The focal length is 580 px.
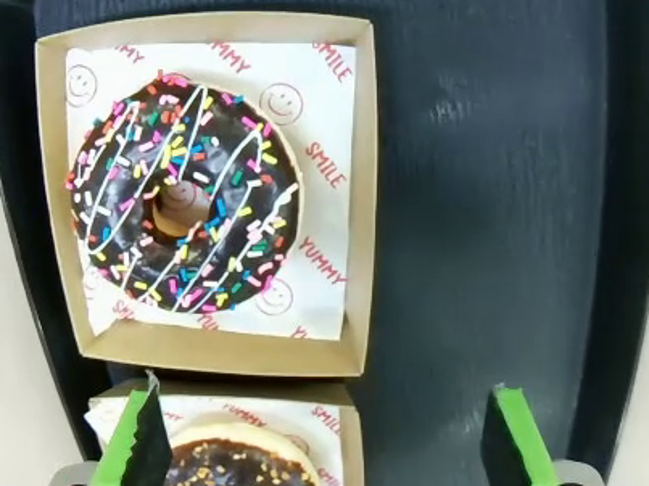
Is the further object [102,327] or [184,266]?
[102,327]

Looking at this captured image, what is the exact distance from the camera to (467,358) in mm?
276

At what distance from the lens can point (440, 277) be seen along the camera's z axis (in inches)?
10.28

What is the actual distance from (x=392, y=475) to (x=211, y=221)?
0.605 feet

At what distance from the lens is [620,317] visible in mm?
248

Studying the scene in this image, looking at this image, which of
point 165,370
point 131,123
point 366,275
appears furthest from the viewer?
point 165,370

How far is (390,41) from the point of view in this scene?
225mm

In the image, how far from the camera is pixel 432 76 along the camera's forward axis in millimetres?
229

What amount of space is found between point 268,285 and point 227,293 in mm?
16

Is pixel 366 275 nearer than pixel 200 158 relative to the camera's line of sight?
No

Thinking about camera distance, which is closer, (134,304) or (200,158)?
(200,158)

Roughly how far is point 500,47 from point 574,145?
54 mm

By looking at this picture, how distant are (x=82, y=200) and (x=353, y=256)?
0.369ft

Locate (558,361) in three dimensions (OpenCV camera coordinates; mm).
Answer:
(118, 59, 275)

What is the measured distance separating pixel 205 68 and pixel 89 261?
93mm

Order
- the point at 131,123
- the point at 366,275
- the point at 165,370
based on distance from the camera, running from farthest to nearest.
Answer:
the point at 165,370 > the point at 366,275 > the point at 131,123

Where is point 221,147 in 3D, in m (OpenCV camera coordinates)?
(-0.038, -0.035, 0.210)

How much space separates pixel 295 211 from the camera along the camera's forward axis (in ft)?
0.72

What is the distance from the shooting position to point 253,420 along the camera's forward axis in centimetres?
26.8

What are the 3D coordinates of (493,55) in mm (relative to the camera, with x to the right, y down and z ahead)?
(69, -76, 224)

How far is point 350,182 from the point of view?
0.760ft

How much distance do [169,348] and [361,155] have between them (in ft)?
0.39

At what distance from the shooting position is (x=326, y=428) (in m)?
0.27
